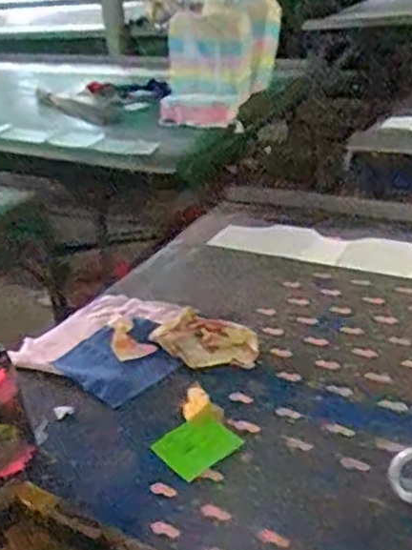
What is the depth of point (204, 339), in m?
1.069
